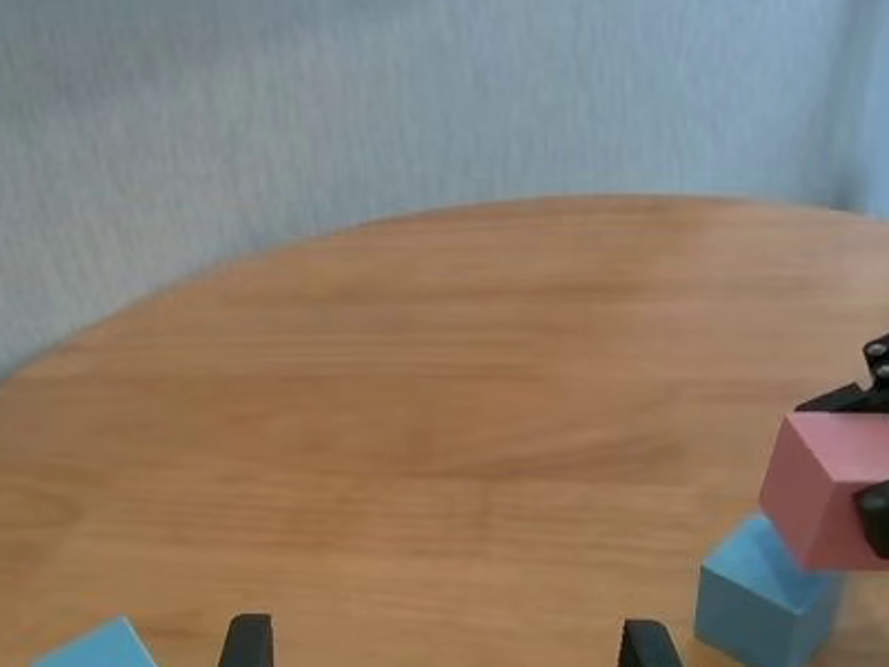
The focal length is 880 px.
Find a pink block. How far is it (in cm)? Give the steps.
Position in the image: (830, 456)
Edge pixels: (841, 567), (852, 414)
Apparent size = sqrt((852 - 841)^2 + (567 - 414)^2) = 153 px
Physical size ≈ 4.1 cm
Distance = focal length * physical size / apparent size = 880 * 4.1 / 153 = 23.6 cm
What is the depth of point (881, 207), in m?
1.836
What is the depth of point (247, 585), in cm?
31.3
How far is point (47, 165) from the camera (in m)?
0.469
